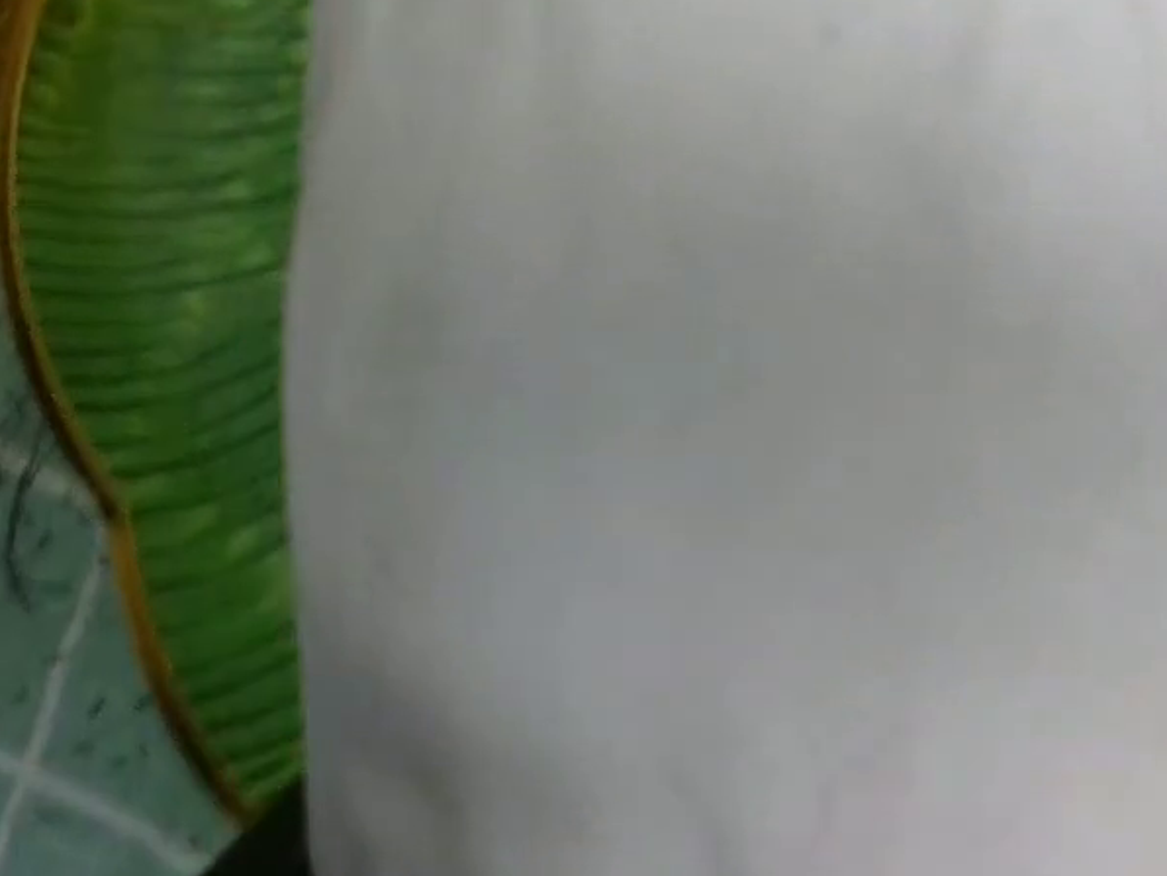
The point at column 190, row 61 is 0.024 m above the tabletop.
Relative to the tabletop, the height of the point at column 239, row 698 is 0.035 m.
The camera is 0.221 m above the tabletop.
